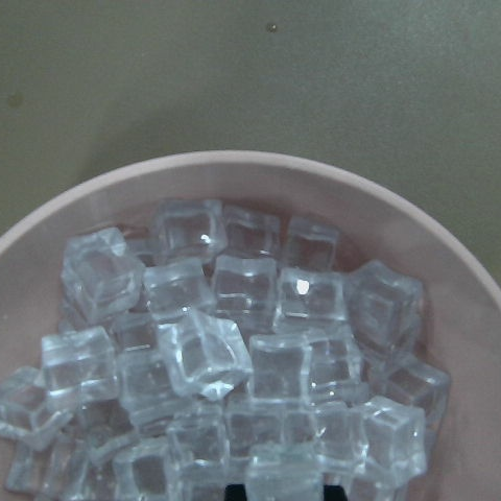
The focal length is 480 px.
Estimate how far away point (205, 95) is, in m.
0.238
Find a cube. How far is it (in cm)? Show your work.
Location: (18, 412)
Endpoints: (1, 383), (49, 442)
Span in pixels = √((49 - 1)² + (442 - 383)²) = 76 px
Physical span ≈ 2.9 cm
Depth = focal length × physical span / span in pixels = 480 × 2.9 / 76 = 18.3 cm
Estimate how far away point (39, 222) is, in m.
0.141
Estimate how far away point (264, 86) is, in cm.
23.9
